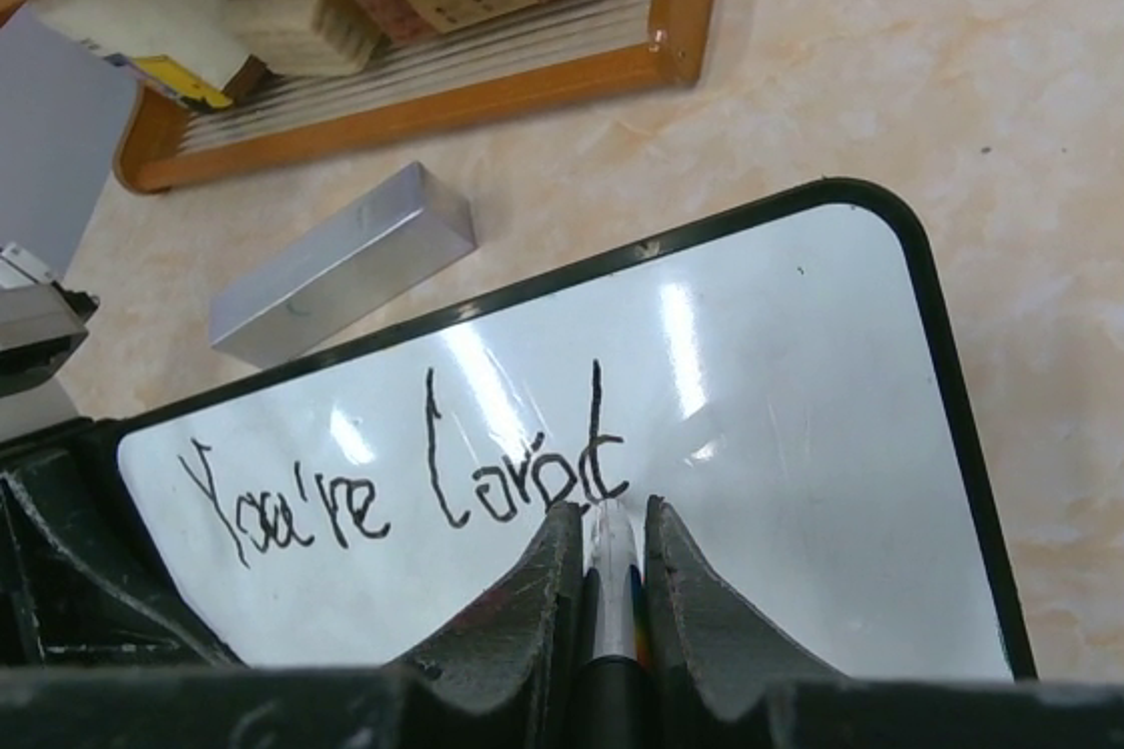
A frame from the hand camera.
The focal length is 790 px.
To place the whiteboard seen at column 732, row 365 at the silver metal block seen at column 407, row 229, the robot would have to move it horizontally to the left in the image.
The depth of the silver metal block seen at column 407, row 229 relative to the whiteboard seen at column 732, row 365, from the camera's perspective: farther.
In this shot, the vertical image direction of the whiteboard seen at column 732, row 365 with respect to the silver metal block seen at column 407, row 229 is down.
